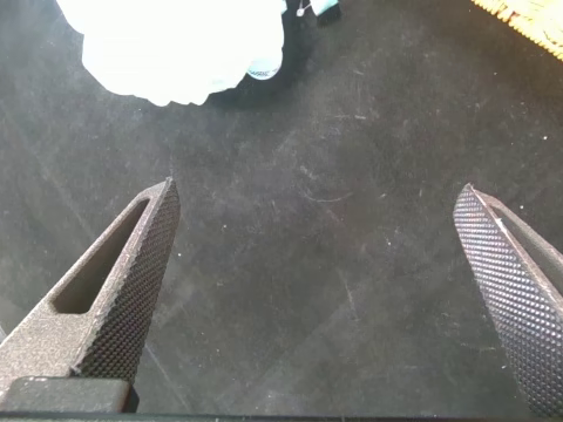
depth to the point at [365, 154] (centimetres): 24.6
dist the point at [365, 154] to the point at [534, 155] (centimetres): 9.5
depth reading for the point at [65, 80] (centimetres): 34.4
